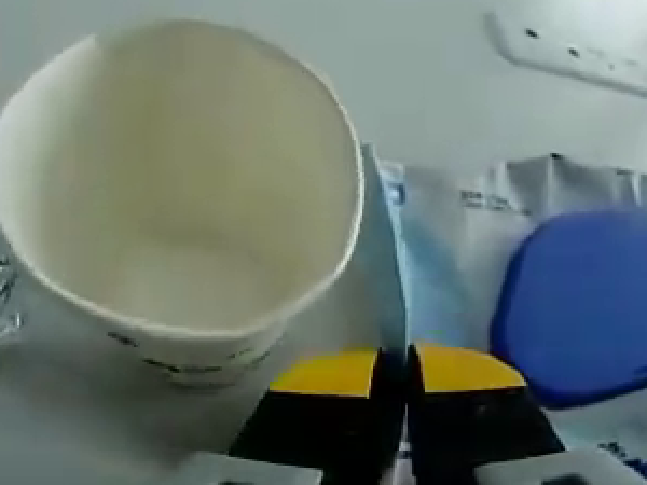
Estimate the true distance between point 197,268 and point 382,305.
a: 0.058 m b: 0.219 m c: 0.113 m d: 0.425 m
a
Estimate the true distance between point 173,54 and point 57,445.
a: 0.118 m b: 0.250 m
a
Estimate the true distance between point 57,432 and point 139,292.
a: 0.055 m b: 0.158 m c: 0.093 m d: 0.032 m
a
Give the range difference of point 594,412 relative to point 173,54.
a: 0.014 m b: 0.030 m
b
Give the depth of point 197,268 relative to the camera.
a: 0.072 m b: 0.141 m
b
